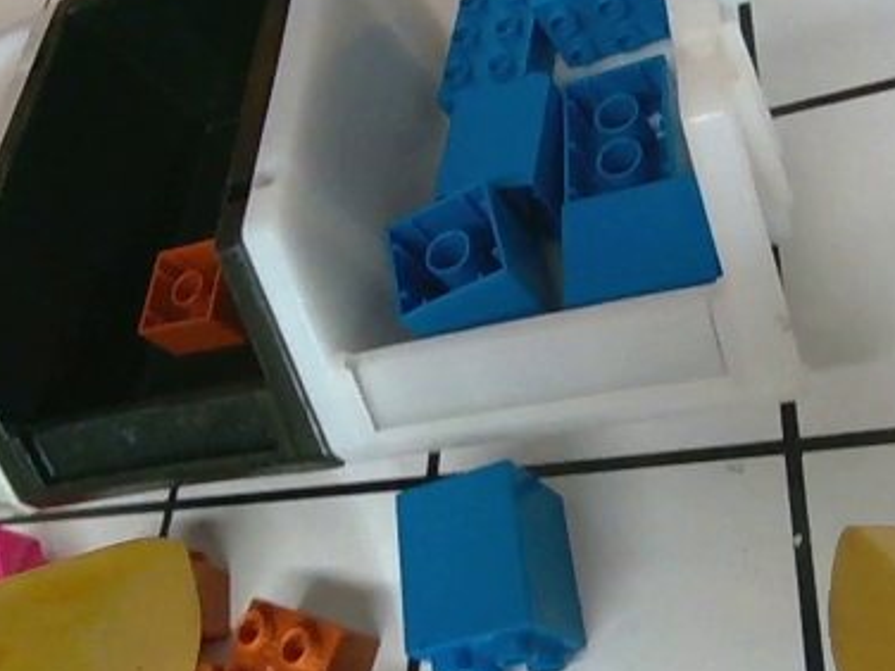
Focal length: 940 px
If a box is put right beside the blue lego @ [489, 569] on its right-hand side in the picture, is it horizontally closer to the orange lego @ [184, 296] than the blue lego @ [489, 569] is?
no
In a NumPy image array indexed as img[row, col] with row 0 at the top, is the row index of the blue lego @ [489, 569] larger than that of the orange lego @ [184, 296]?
yes
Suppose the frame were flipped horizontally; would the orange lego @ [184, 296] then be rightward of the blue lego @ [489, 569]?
yes
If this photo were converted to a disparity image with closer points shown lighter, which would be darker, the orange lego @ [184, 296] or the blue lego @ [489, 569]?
the orange lego
